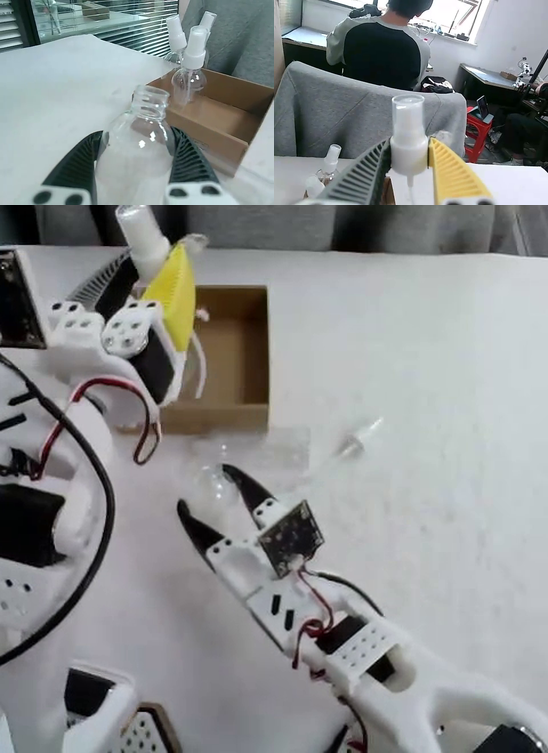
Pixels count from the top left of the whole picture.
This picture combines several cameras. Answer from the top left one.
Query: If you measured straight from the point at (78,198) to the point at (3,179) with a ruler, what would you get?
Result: 0.193 m
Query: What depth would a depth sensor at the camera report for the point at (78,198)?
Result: 0.070 m
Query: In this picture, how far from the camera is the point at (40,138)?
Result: 0.261 m
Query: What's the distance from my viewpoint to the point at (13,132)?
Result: 0.270 m
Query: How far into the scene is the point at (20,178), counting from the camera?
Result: 0.209 m
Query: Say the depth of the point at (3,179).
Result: 0.208 m
